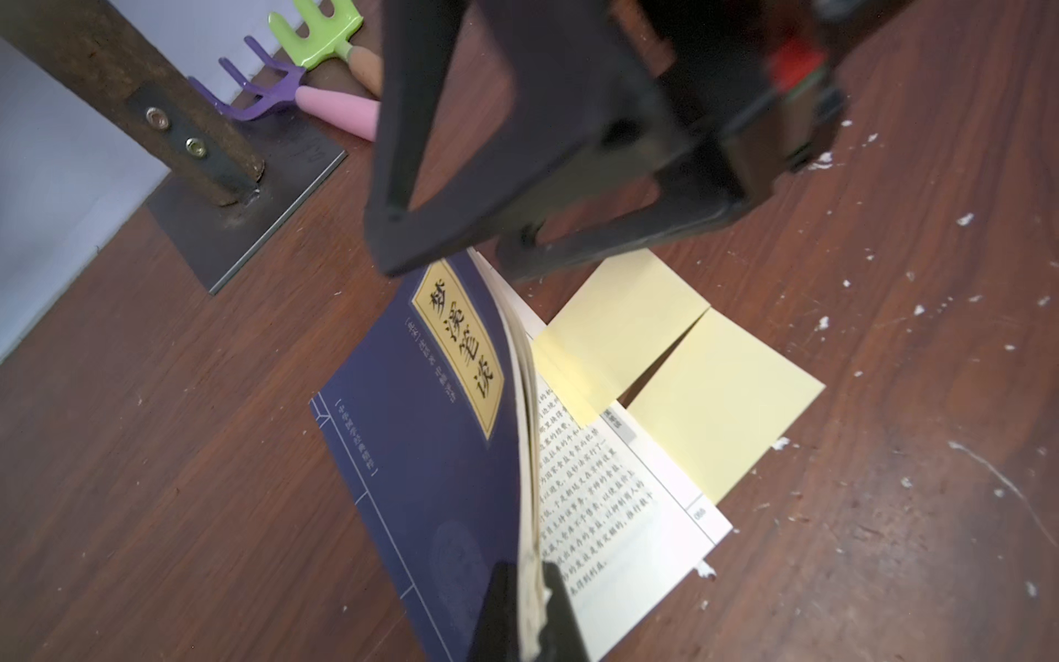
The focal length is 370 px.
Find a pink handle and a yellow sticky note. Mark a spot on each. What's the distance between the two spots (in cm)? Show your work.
Pink handle: pixel (347, 111), depth: about 27.2 cm
Yellow sticky note: pixel (726, 394), depth: about 17.0 cm
Gap in the image plane: about 28.8 cm
Depth gap = 27.2 - 17.0 = 10.2 cm
Straight-line distance = sqrt(gap in the image plane^2 + depth gap^2) = sqrt(28.8^2 + 10.2^2) = 30.6 cm
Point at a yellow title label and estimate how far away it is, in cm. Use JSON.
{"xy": [454, 338], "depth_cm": 20.2}
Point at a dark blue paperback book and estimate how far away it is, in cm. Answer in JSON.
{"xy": [413, 410], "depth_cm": 20.0}
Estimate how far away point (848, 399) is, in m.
0.159
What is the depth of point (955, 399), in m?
0.151
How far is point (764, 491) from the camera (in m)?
0.156
